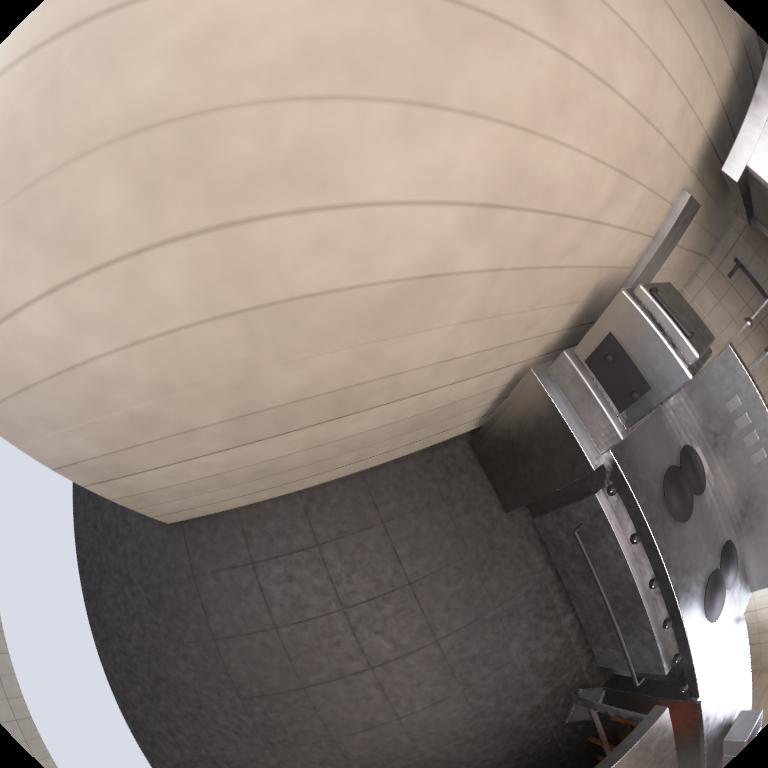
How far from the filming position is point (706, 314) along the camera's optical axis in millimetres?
1586

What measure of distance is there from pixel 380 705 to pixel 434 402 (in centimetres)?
173.9

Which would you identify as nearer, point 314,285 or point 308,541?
point 314,285

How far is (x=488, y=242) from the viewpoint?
26.65 inches

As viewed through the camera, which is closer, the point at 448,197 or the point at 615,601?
the point at 448,197

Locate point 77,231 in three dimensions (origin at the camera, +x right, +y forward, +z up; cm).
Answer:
(-48.1, 26.8, 23.9)

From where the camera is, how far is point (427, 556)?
1591mm

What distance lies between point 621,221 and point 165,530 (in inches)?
107.08

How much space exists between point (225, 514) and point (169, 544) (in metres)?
0.444

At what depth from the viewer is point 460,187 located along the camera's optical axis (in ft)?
1.701

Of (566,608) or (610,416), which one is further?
(566,608)

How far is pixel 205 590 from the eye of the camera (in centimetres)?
127.8

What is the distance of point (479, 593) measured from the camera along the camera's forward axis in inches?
58.21

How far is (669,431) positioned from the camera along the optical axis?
46.09 inches

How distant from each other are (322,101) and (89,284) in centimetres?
48.9

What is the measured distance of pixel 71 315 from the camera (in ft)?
1.183

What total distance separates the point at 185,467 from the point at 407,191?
1.160 meters

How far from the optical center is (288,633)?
4.059ft

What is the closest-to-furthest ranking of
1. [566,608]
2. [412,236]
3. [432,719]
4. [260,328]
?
[412,236]
[260,328]
[432,719]
[566,608]

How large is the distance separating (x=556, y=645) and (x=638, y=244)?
232.6 cm

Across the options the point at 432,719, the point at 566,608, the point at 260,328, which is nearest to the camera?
the point at 260,328

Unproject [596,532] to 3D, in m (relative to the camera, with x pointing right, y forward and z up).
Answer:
(1.085, 1.188, -0.758)

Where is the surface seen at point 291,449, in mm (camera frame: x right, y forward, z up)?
(-378, 1206, -268)
